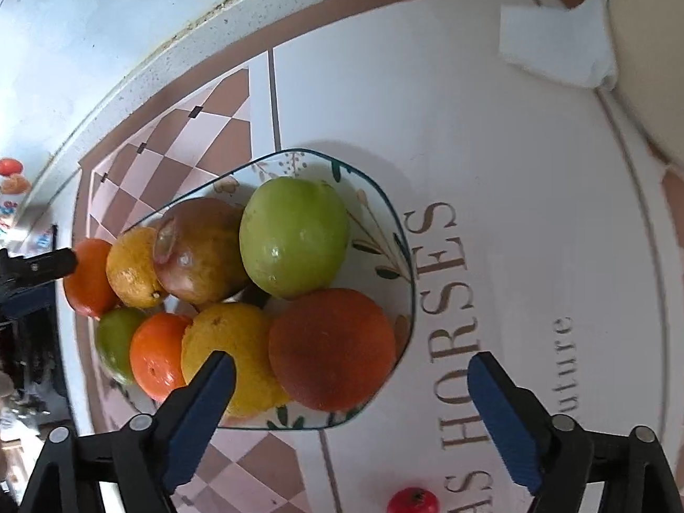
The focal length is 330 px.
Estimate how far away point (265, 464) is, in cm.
19.9
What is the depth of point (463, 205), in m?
0.172
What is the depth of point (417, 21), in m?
0.188
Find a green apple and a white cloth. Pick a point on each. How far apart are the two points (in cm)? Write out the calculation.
Green apple: pixel (295, 226), depth ≈ 13.8 cm
White cloth: pixel (563, 45), depth ≈ 14.4 cm
Offset in the image plane ≈ 21.2 cm
Depth offset = 14.4 - 13.8 = 0.6 cm
Straight-line distance = sqrt(offset in the image plane^2 + depth offset^2) = sqrt(21.2^2 + 0.6^2) = 21.2 cm
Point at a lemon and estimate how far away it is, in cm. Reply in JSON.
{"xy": [132, 276], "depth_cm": 17.9}
